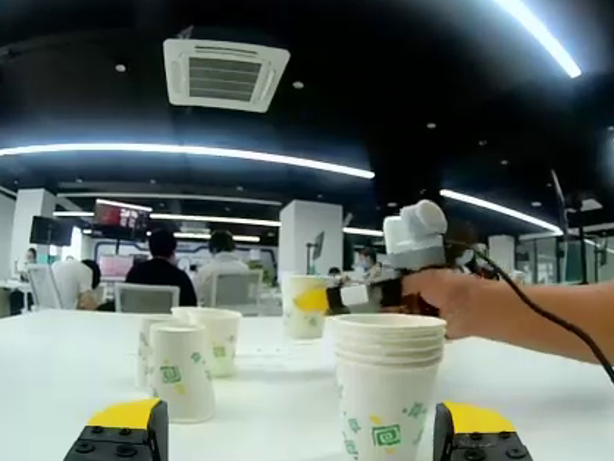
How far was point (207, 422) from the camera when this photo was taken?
226 millimetres

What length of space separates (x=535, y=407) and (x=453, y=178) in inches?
187.43

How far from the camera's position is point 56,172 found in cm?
428.5

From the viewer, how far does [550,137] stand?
109.28 inches

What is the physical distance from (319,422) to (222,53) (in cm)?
242.4

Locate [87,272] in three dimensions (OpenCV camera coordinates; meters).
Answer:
(-1.608, 0.258, 1.857)

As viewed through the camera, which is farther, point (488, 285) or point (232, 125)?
point (232, 125)

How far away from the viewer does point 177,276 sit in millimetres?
2056

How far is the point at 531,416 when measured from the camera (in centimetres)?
19.7

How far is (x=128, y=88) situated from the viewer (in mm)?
2460

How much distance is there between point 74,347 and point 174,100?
2764mm

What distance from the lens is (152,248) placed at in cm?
212.3

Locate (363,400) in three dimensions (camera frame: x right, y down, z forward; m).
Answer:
(0.033, 0.096, 0.157)

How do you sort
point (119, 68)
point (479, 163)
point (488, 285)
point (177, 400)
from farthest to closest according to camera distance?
1. point (479, 163)
2. point (119, 68)
3. point (488, 285)
4. point (177, 400)

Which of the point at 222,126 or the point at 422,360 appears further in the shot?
the point at 222,126

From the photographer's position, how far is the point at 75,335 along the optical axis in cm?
49.5

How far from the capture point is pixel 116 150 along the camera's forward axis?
379.2 centimetres

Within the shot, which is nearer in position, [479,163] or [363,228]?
[479,163]

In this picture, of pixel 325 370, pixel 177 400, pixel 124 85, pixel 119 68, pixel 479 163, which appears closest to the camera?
pixel 177 400

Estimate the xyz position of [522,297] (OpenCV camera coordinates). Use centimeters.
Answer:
(20.6, 5.7, 24.1)

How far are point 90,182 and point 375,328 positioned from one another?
6.536 m

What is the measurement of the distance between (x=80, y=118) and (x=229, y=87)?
78.78 inches

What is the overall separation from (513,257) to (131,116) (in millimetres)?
6542
